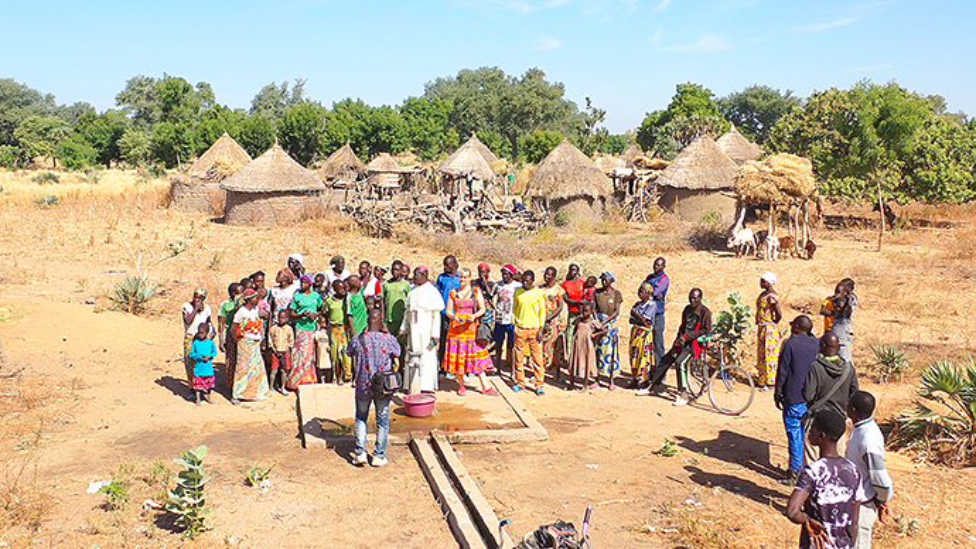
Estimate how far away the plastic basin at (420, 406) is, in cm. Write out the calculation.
Opposite edges: (401, 399), (436, 399)
True span ≈ 35.3 cm
Apparent span = 436 - 401 = 35 px
Focal length ≈ 760 px
Depth = focal length * true span / apparent span = 760 * 35.3 / 35 = 766.5 cm
